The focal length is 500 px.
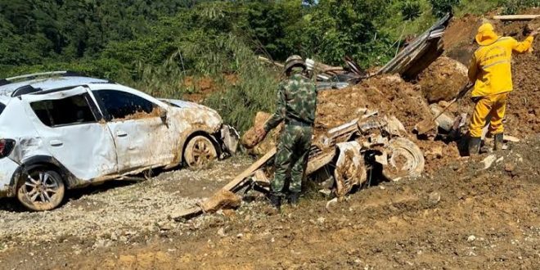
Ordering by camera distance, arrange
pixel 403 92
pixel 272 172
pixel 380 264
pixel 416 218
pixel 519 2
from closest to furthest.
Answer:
pixel 380 264 < pixel 416 218 < pixel 272 172 < pixel 403 92 < pixel 519 2

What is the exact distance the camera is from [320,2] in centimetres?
2236

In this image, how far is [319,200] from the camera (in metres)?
6.19

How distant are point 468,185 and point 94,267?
167 inches

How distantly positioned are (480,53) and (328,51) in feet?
30.0

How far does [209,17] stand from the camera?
11.9m

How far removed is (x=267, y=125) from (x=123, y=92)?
295cm

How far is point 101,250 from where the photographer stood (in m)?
5.44

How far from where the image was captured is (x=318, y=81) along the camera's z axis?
10.2 meters

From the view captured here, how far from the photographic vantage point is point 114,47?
63000 mm

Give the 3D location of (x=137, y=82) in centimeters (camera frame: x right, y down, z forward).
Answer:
(-294, -117, 1103)

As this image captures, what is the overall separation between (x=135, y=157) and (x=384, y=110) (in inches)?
155

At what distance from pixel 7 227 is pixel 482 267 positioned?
17.6 feet

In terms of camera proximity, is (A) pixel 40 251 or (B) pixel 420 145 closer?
(A) pixel 40 251

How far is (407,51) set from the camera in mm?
8531

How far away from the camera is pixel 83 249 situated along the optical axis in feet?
18.0

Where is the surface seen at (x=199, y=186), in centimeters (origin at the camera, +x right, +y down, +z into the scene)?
(-106, 77, 748)

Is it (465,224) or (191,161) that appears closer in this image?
(465,224)

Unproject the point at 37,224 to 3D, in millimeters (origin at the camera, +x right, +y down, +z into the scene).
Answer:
(-2881, 1109, 6176)

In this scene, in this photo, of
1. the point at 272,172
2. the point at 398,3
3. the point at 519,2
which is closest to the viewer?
the point at 272,172

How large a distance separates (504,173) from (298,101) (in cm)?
265

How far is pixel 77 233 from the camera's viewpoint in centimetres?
592

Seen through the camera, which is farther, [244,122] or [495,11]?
[495,11]
